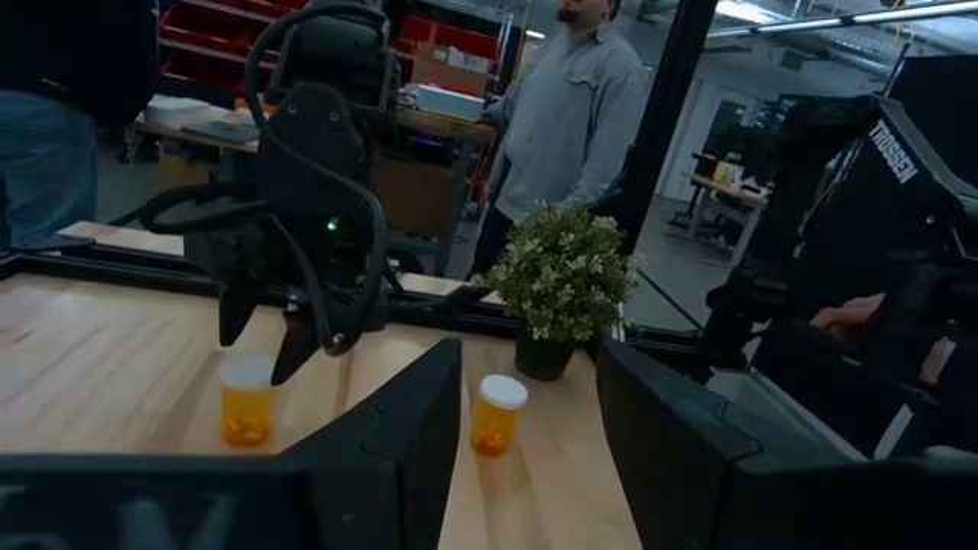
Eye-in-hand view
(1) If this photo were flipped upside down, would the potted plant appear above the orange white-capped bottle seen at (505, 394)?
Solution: No.
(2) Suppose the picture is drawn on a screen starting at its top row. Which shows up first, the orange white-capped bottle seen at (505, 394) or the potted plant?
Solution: The potted plant.
